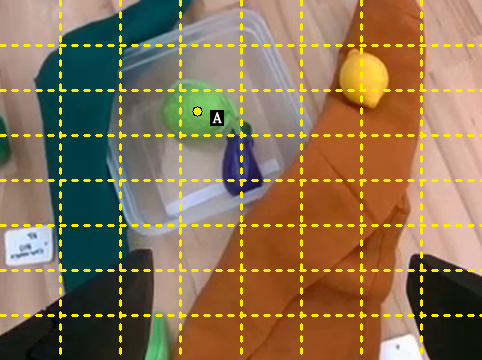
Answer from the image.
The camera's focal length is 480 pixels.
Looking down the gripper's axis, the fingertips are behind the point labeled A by 33.1 centimetres.
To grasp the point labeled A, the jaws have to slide left.
